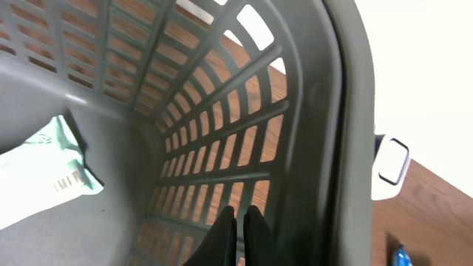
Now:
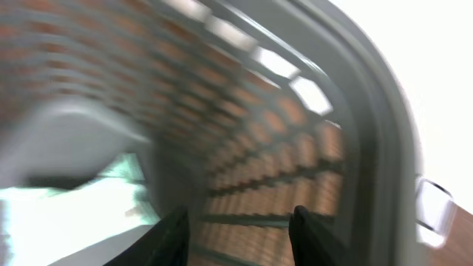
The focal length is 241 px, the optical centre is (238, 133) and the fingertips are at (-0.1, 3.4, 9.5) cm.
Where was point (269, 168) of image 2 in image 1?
[217, 119]
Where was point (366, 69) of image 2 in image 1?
out of view
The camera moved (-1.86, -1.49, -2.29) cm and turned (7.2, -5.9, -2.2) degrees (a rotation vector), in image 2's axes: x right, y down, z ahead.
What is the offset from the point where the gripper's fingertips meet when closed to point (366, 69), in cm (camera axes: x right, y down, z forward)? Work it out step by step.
Match in image 1: out of view, so can't triangulate
Depth by eye ≈ 12.8 cm
Right of the camera = (x - centre x) * depth / focal length = (366 - 238) * 12.8 / 241 = 6.8 cm
Down from the camera = (y - centre y) * depth / focal length = (69 - 133) * 12.8 / 241 = -3.4 cm
Offset = (right, down, depth) - fingertips = (6.8, -3.4, 12.8) - (-0.1, 3.4, 9.5) = (6.9, -6.8, 3.3) cm
Is that point where the fingertips would close? no
